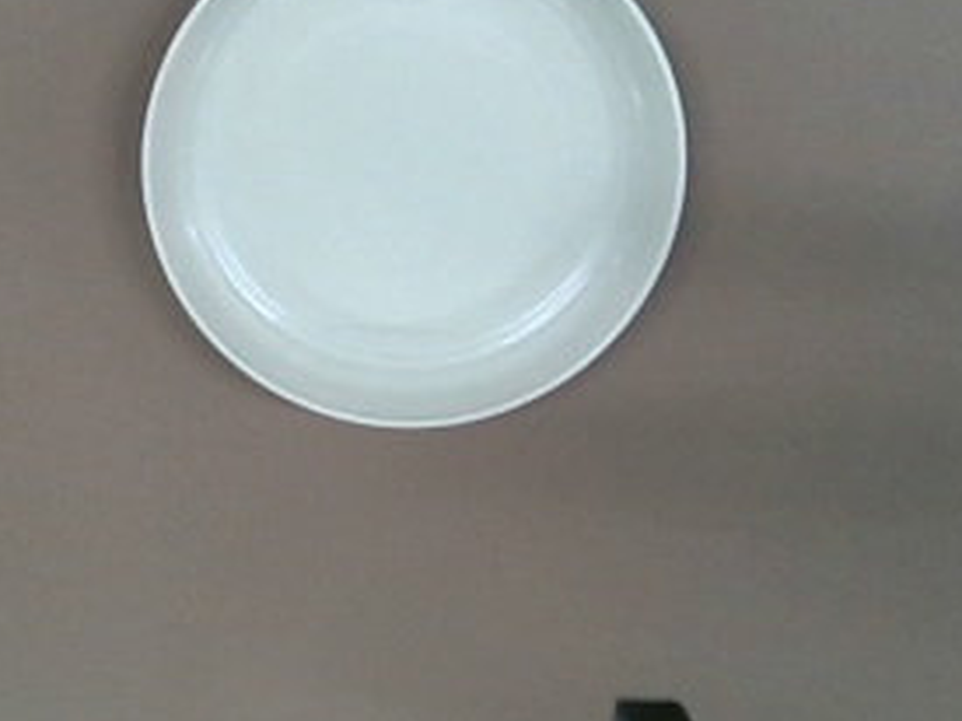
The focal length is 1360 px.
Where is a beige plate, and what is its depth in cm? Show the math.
Pixel: (414, 166)
Edges: (141, 162), (687, 162)
Span in pixels = 687 − 141 = 546 px
Real span ≈ 20.0 cm
Depth = focal length × real span / span in pixels = 1360 × 20.0 / 546 = 49.8 cm
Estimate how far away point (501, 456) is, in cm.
54.9
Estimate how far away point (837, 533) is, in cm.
55.4
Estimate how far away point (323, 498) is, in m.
0.56
